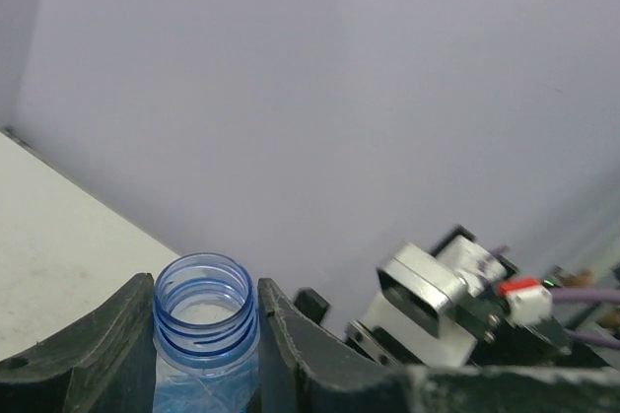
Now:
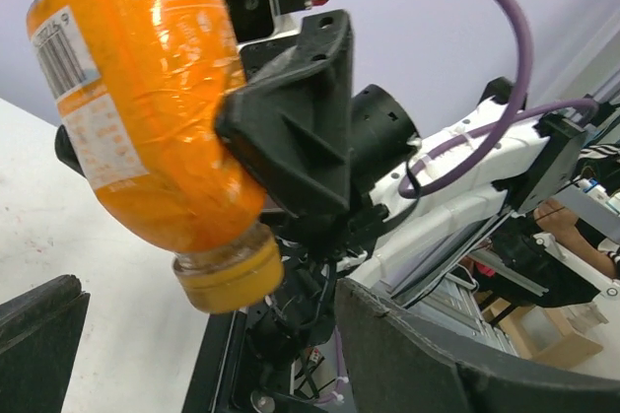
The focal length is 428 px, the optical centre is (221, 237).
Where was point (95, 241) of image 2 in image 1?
hidden
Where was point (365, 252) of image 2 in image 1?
hidden
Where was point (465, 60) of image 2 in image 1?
[504, 208]
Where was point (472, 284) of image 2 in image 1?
out of view
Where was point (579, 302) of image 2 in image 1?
out of view
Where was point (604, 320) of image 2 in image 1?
out of view
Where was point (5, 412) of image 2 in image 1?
on the gripper
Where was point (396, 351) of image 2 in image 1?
on the gripper
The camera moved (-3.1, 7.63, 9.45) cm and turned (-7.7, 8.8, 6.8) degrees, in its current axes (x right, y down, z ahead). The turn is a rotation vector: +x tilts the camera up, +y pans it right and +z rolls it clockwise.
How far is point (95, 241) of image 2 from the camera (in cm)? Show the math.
Match in image 1: hidden, so can't triangulate
Depth by eye ≈ 54.3 cm
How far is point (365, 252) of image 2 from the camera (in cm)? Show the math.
Match in image 1: hidden, so can't triangulate
Depth by eye ≈ 34.8 cm
